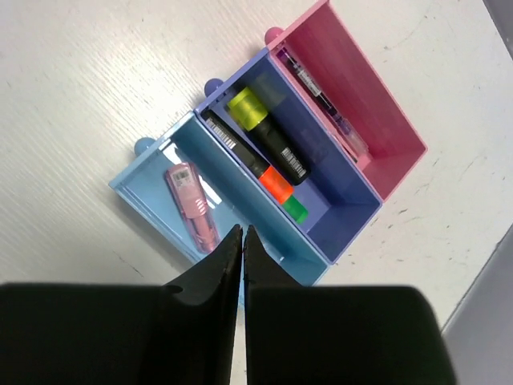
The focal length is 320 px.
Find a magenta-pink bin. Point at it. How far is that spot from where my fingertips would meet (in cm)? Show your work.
Where the fingertips would meet: pixel (243, 232), depth ≈ 14.9 cm
Magenta-pink bin: pixel (317, 38), depth ≈ 28.6 cm
Ahead = object depth − fingertip depth = 28.6 − 14.9 = 13.7 cm
Right of the fingertips ≈ 6.2 cm
Down from the fingertips ≈ -16.3 cm
Distance = √(ahead² + right² + down²) = √(13.7² + 6.2² + (-16.3)²) = 22.2 cm
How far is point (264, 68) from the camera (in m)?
0.249
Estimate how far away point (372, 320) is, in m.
0.032
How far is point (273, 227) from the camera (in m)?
0.295
